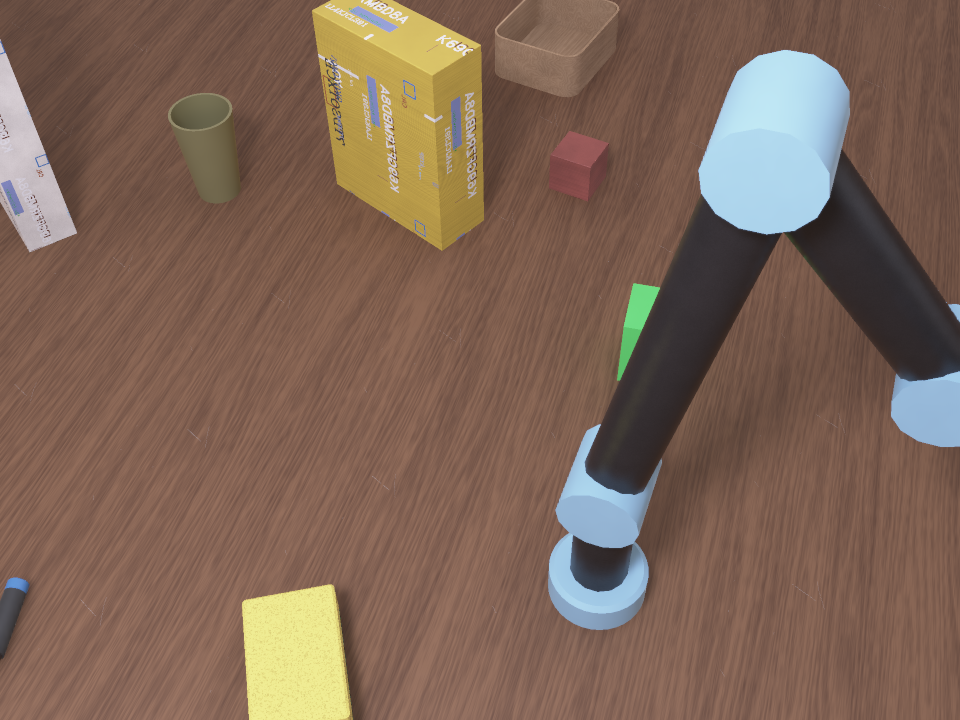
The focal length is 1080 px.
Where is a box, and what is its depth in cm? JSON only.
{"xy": [404, 115], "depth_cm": 105.3}
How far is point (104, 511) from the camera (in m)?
0.940
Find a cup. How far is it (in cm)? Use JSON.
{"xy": [208, 144], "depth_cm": 113.7}
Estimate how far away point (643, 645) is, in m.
0.849
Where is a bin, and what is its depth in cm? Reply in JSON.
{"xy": [558, 36], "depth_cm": 141.0}
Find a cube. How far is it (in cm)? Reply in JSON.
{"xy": [578, 165], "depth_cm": 116.9}
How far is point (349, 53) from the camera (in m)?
1.057
